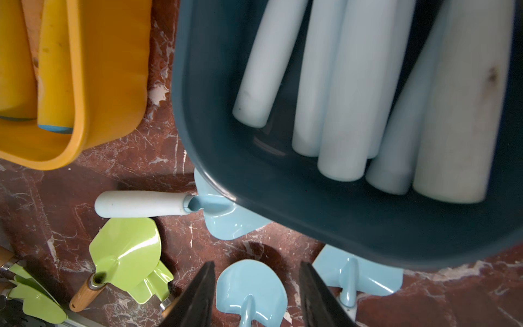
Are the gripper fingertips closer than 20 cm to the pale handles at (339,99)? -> Yes
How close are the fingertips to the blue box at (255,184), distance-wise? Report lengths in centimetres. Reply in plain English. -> The gap is 4 cm.
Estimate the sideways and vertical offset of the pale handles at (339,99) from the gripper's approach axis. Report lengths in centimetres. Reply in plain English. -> The gripper should go 4 cm to the right and 7 cm up.
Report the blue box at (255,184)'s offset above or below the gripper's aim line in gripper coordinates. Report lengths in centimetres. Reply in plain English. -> The up/down offset of the blue box at (255,184) from the tool axis, in the gripper's own frame, is 3 cm up.
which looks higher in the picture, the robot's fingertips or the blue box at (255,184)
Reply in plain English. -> The blue box at (255,184) is higher in the picture.
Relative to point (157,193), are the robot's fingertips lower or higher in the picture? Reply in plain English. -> In the picture, the robot's fingertips appear lower than point (157,193).
